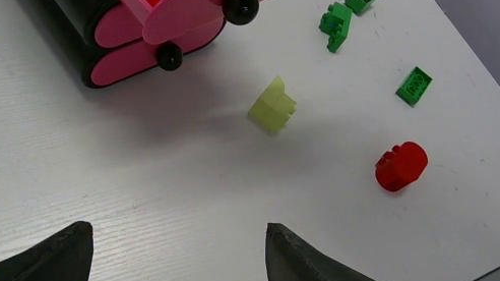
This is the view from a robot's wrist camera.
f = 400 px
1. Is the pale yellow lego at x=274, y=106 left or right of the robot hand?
Right, judging by the image.
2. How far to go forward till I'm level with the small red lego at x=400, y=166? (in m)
Still 0.236 metres.
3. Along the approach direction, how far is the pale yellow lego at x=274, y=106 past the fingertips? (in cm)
Looks like 27.8 centimetres.
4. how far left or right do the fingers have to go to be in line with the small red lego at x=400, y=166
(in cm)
Around 25.2 centimetres to the right.
